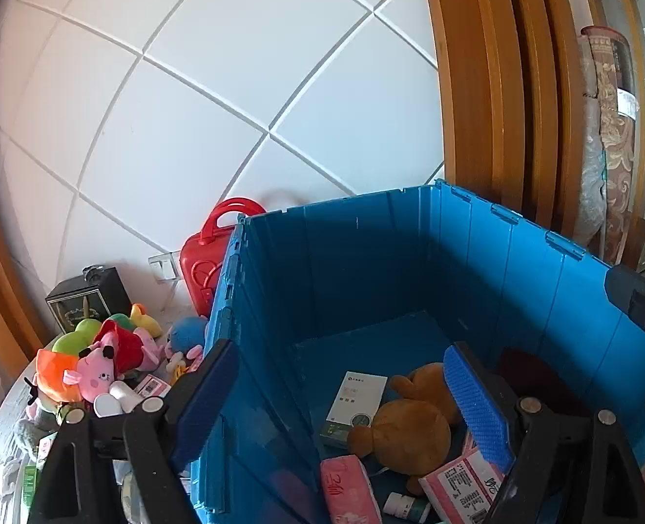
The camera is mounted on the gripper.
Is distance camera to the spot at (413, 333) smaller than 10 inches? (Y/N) N.
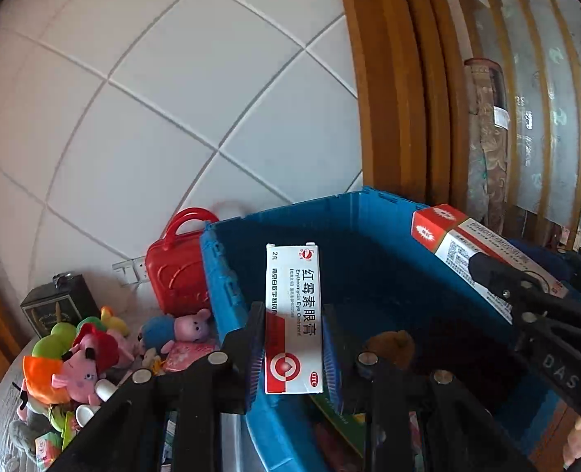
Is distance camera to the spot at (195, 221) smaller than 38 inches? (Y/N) Y.
